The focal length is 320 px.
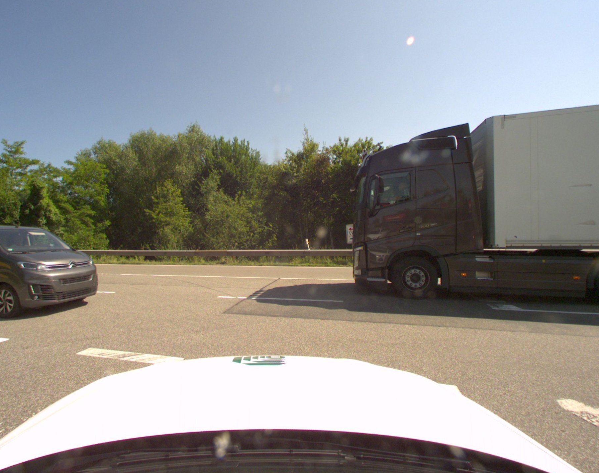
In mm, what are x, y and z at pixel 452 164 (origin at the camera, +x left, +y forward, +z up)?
(-3359, 7771, 1598)

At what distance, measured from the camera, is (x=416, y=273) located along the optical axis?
7966 mm

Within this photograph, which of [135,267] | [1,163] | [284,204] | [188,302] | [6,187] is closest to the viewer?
[188,302]

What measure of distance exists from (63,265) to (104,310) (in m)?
1.83

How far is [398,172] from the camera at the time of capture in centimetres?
796

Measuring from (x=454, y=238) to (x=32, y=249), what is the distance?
31.9 feet

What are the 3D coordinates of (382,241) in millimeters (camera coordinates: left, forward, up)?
(-1908, 7993, -122)

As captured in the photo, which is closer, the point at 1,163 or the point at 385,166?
the point at 385,166

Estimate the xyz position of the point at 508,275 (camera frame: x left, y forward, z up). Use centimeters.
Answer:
(-437, 761, -83)

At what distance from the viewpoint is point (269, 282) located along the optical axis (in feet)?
33.7

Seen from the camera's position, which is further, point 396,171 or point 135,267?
point 135,267

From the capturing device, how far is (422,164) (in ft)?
25.8

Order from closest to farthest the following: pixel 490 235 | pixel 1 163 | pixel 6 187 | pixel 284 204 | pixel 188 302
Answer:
pixel 188 302
pixel 490 235
pixel 284 204
pixel 6 187
pixel 1 163

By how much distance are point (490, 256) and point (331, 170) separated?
1169 cm

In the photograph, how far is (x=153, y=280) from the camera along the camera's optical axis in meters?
10.5

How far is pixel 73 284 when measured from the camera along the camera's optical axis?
7.21m

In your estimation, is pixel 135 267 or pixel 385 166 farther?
pixel 135 267

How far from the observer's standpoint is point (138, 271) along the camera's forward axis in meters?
13.2

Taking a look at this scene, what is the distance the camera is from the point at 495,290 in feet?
25.1

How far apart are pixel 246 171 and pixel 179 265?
64.9 feet

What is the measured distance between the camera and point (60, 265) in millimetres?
6747

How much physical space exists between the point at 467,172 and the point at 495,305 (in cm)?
284

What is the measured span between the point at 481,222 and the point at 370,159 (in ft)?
9.60
